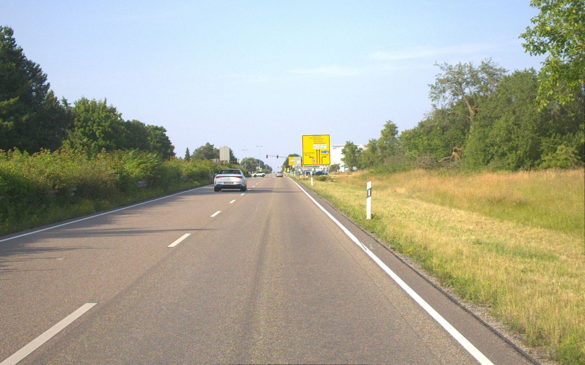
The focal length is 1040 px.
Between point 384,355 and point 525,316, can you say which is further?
point 525,316

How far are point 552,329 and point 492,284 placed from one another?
2.87 m

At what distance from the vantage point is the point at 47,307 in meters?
11.3

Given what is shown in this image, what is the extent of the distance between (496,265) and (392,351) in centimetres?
684

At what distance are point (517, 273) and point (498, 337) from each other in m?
4.82

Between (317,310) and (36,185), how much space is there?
17.1m

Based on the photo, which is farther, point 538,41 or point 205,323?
point 538,41

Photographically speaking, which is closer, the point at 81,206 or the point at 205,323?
the point at 205,323

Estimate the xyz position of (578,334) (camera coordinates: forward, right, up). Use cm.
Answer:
(953, 263, -141)

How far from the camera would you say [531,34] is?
2776 cm

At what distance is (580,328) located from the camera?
995 cm

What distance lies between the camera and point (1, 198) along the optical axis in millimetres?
24564

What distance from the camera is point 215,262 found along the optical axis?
16722mm

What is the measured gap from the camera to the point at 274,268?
1572cm

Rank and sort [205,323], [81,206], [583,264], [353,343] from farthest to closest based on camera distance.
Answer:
[81,206]
[583,264]
[205,323]
[353,343]

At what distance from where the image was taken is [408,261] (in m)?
17.4

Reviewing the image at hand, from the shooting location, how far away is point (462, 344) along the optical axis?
9089mm

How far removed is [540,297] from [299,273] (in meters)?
3.87

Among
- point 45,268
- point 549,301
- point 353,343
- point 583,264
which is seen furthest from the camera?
point 583,264

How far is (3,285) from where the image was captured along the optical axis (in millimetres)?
13310

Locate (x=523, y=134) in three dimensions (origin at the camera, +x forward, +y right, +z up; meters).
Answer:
(77.63, 17.32, 3.26)

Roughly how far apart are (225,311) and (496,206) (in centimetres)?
2307

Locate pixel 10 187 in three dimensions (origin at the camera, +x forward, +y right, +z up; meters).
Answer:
(24.94, -6.69, -0.21)
